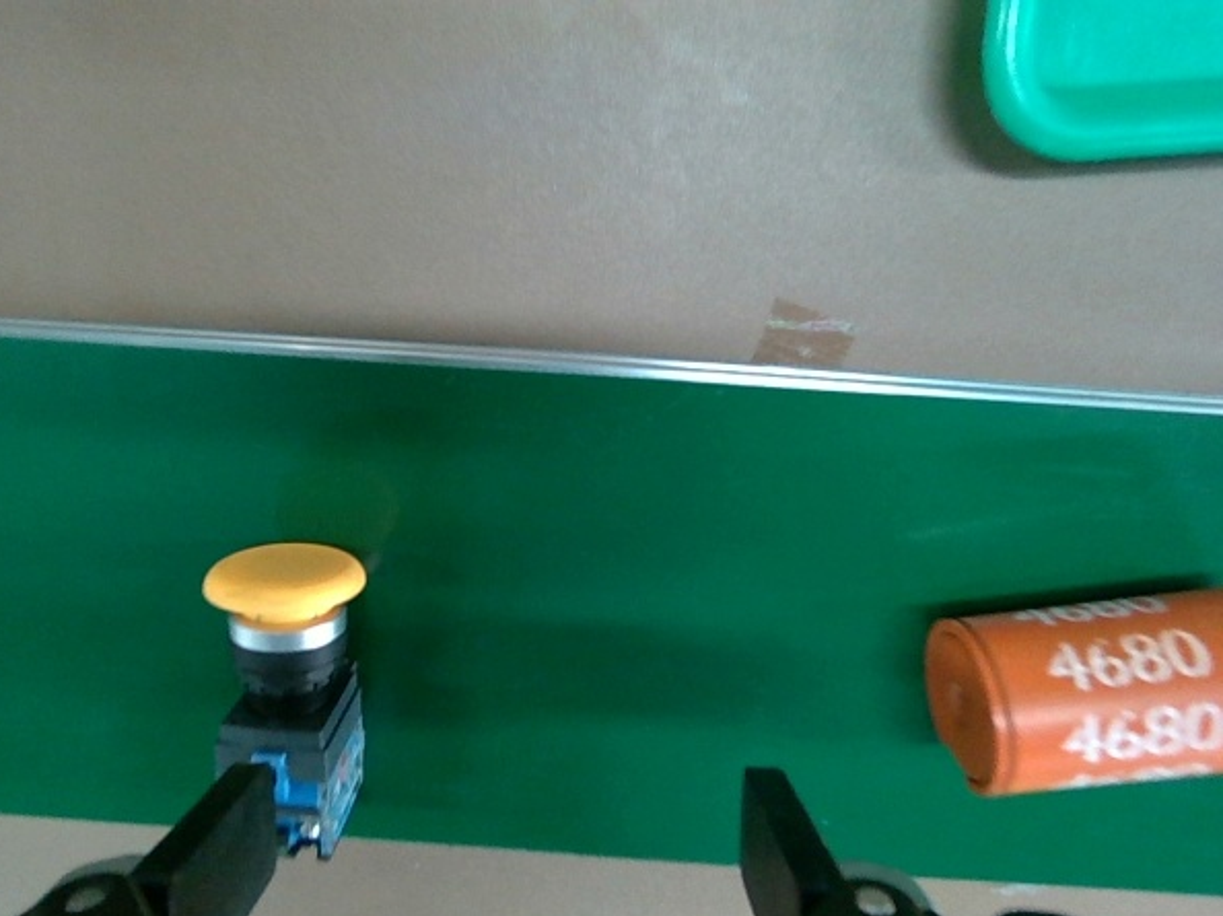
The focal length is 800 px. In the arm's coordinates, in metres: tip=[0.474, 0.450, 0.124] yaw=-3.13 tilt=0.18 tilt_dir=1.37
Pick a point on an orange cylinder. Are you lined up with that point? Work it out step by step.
Orange cylinder: at (1079, 692)
Where the gripper would land: (536, 648)
Offset right in the image ≈ 0.134 m
Offset up in the image ≈ 0.002 m
Image right, in the arm's axes = (cos(yaw), sin(yaw)) = (cos(-3.13), sin(-3.13)) = (-1.000, -0.012)
Image up, in the arm's axes = (-sin(yaw), cos(yaw)) = (0.012, -1.000)
Move = offset right × image right + offset up × image up = 0.134 × (-1.000, -0.012) + 0.002 × (0.012, -1.000) = (-0.134, -0.004) m
Target = tip + move = (0.474, 0.450) + (-0.134, -0.004) = (0.340, 0.446) m
Length of the move = √((-0.134)² + (-0.004)²) = 0.134 m
Lined up (within 0.02 m)? 0.134 ≥ 0.02, so no
